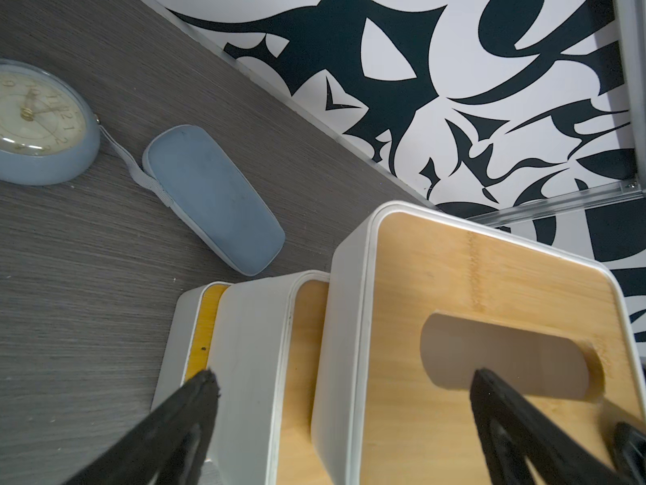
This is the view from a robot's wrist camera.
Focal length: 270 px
Please tell me the depth of the blue pouch seen at (213, 197) as seen from the camera. Tell me briefly.

Roughly 310 mm from the viewpoint.

Need the farther of the clock seen at (20, 121) and the spot at (128, 164) from the camera. Answer in a sentence.

It would be the spot at (128, 164).

Is it more than 200 mm from the camera to the spot at (191, 219)? (Y/N)

Y

How far apart, point to point, are the blue pouch seen at (213, 197) and the clock seen at (20, 121)? Tell me briefly.

Approximately 146 mm.

Checking: how far is the spot at (17, 451) from my camera right now? Tell me briefly.

229 mm.

